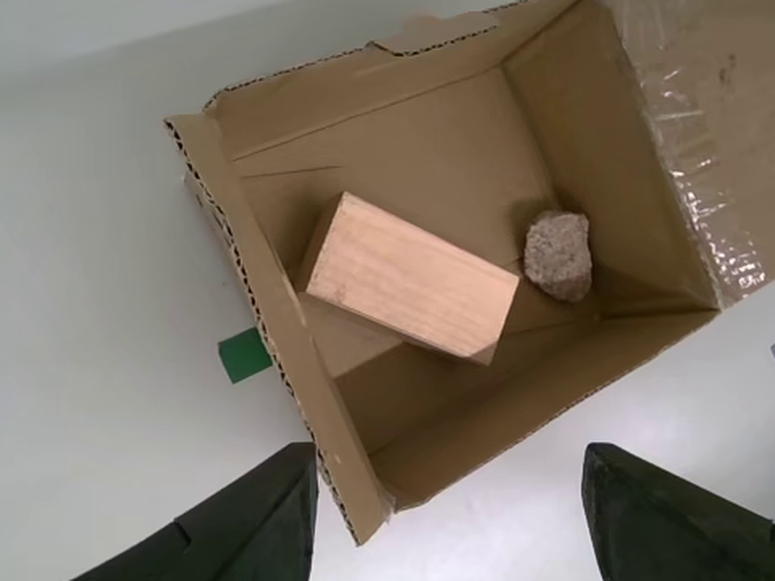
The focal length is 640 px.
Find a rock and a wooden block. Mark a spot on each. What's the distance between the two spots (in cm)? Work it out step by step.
Rock: pixel (557, 255), depth ~ 44.7 cm
Wooden block: pixel (378, 267), depth ~ 37.8 cm
Offset across the image ~ 12.6 cm
Depth offset = 44.7 - 37.8 = 6.9 cm
Total distance = sqrt(offset across the image**2 + depth offset**2) = sqrt(12.6**2 + 6.9**2) = 14.4 cm
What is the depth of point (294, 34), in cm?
40.6
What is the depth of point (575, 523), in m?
0.496
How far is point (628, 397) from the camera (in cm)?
51.4
